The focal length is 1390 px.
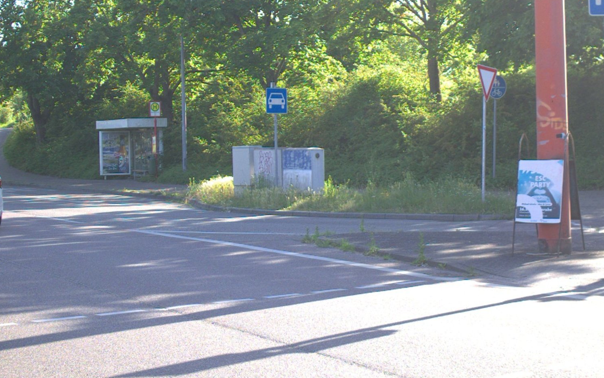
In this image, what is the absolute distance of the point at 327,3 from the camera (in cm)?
4820

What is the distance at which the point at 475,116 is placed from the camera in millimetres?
37229

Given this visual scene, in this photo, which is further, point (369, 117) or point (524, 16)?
point (369, 117)

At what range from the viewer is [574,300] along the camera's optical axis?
532 inches

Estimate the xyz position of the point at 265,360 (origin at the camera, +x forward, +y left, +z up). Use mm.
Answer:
(9764, 255, -1196)

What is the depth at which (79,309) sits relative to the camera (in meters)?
12.9

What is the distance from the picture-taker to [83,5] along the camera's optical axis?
54.8 metres

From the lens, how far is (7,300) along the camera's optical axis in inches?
537

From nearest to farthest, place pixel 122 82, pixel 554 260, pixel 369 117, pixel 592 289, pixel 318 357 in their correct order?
1. pixel 318 357
2. pixel 592 289
3. pixel 554 260
4. pixel 369 117
5. pixel 122 82

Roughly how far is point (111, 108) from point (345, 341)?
5509 cm

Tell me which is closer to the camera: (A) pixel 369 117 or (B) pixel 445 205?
(B) pixel 445 205

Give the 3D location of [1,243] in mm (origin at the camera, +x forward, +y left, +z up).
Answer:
(20990, 4562, -828)

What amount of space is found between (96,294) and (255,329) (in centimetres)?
313

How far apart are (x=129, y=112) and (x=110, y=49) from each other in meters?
7.75

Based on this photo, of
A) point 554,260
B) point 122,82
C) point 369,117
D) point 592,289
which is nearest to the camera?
point 592,289

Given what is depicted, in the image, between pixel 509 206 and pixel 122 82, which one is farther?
pixel 122 82

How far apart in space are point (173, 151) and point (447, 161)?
798 inches

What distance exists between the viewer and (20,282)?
15.4 metres

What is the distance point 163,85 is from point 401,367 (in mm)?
50519

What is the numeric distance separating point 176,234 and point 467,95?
59.5 feet

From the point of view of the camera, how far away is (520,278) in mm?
16011

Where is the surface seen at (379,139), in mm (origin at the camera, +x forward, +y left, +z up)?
(41200, -2291, 1466)

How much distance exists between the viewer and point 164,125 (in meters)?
59.6
